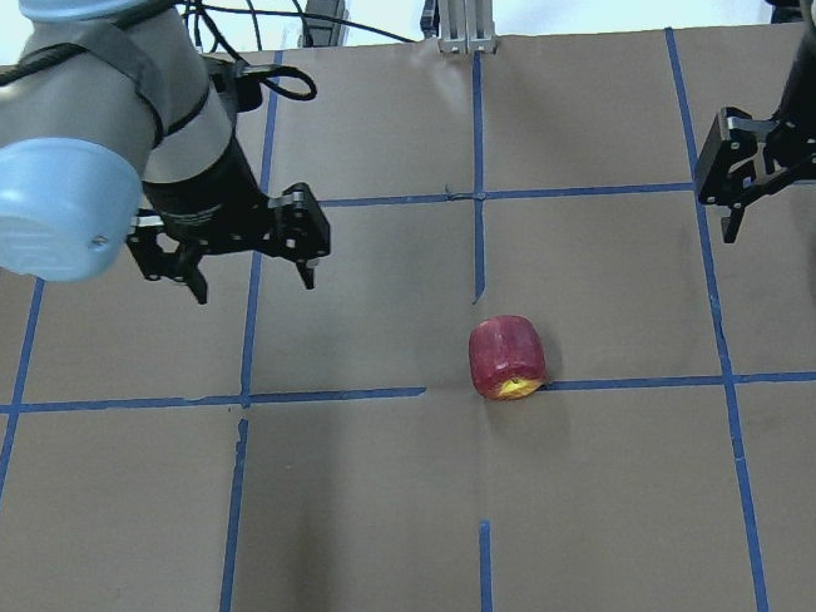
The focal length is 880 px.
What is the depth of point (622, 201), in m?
0.966
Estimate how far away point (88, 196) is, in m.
0.424
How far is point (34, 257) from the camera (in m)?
0.444
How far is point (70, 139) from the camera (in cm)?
42.4
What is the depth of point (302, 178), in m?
1.002
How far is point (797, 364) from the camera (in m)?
0.873
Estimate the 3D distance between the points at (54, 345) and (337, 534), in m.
0.384
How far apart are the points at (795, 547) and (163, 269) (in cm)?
60.2
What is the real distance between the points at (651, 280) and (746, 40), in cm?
35.7
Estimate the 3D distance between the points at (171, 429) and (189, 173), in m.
0.380
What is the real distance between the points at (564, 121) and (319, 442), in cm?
47.7
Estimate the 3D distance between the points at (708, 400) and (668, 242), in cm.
18.9
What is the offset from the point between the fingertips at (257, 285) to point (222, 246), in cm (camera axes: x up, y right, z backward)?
2.1, -1.1, 6.6
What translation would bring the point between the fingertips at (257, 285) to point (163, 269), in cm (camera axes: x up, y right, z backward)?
0.7, -6.5, 4.1
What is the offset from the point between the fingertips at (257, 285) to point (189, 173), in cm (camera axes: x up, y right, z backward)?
5.0, -0.4, 17.1
